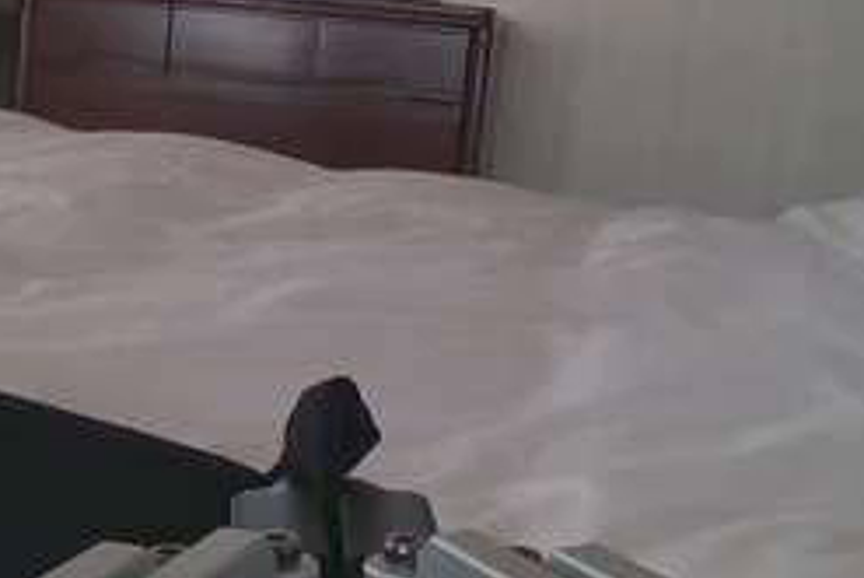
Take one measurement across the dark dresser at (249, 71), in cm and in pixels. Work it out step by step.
Real size: about 111.7 cm
Endpoints: (24, 55), (487, 89)
Size in the image = sqrt((487 - 24)^2 + (89 - 55)^2) = 464 px
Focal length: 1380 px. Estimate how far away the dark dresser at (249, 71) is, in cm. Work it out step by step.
Distance = focal length * real size / size in the image = 1380 * 111.7 / 464 = 332.2 cm
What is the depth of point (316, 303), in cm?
72.2
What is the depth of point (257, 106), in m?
3.21
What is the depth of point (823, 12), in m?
3.34
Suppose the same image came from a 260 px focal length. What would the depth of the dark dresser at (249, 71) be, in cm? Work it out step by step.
Distance = focal length * real size / size in the image = 260 * 111.7 / 464 = 62.6 cm
